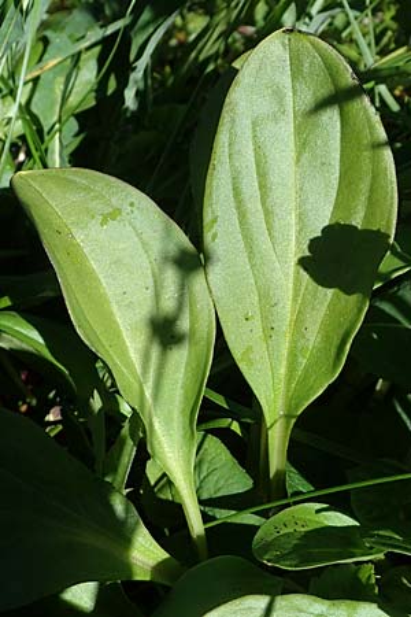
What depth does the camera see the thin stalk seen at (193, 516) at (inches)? Its depth is about 20.5in.
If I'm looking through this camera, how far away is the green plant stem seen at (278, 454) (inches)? I'd say 21.2in.
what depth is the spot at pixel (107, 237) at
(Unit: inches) Maybe 20.8in.
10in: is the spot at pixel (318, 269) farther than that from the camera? Yes
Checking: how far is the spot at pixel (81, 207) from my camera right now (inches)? Around 20.7in.
